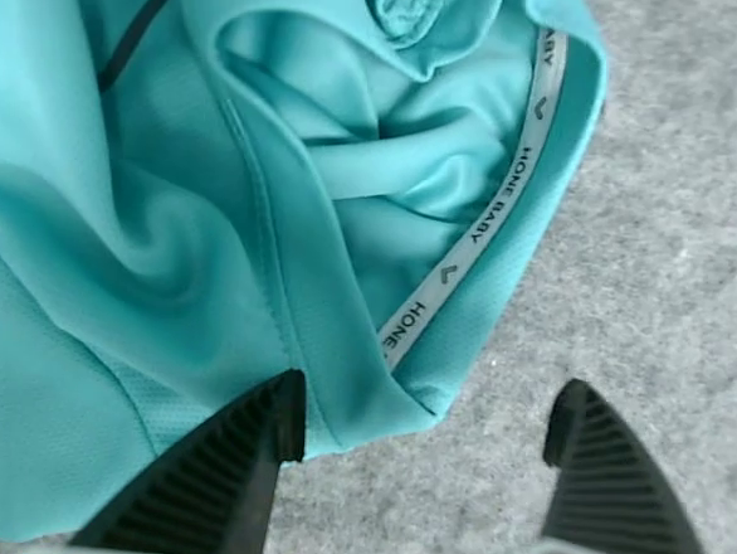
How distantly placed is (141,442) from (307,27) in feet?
0.361

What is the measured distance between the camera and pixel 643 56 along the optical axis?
0.156 m

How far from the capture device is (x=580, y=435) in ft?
0.331

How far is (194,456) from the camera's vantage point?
0.096 meters

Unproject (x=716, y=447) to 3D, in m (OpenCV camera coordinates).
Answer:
(0.093, 0.046, 0.151)

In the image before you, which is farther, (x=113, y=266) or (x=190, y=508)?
(x=113, y=266)

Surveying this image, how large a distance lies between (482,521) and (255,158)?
0.111m

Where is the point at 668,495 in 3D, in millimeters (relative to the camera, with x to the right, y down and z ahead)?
(47, 34, 88)

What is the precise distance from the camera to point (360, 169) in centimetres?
14.5

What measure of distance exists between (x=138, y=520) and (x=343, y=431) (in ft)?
0.219

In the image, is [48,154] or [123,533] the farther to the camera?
[48,154]

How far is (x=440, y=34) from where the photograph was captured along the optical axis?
147mm

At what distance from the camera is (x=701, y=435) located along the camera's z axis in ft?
0.494

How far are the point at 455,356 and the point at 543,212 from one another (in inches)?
1.73

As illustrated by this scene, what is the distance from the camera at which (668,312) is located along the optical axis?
15.2cm

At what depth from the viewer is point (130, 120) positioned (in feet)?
0.496

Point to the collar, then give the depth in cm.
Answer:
(473,262), 14.9 cm
